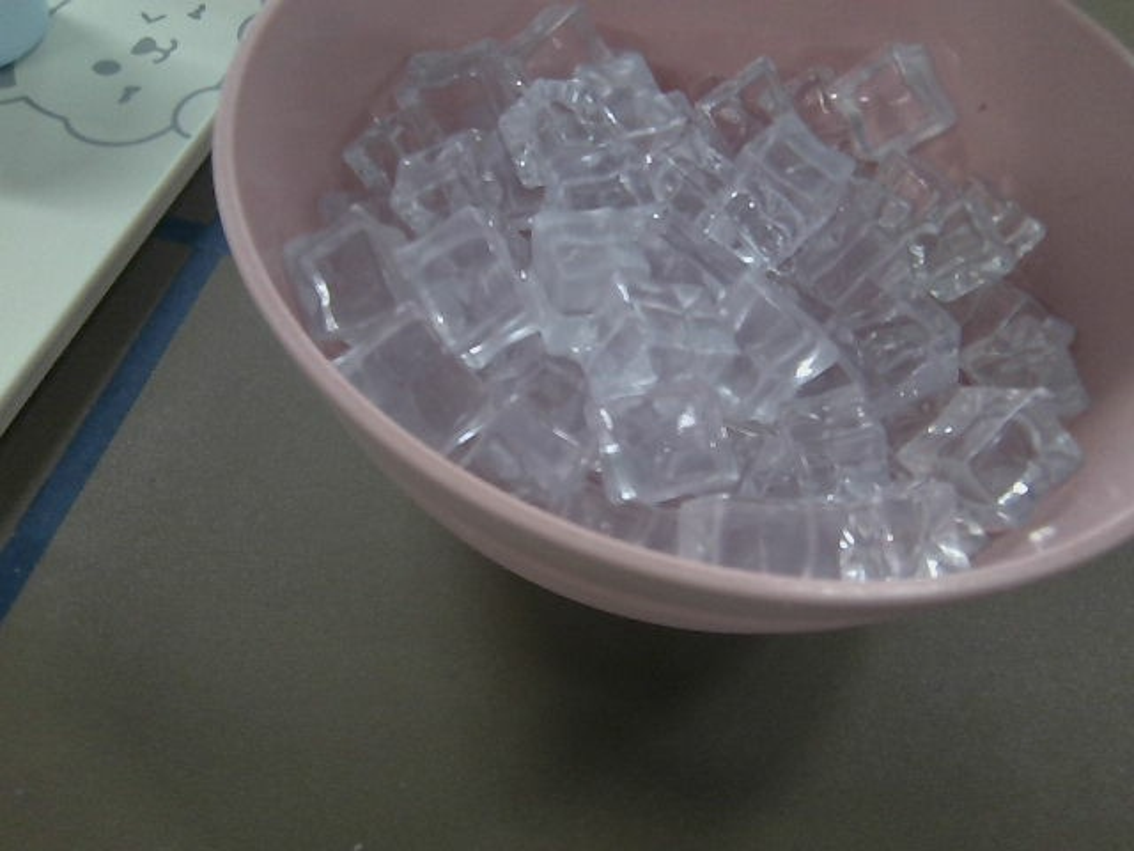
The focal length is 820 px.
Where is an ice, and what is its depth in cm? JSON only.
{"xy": [403, 371], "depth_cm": 15.3}
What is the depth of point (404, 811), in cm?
18.1
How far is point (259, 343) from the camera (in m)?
0.24
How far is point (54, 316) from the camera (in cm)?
23.7
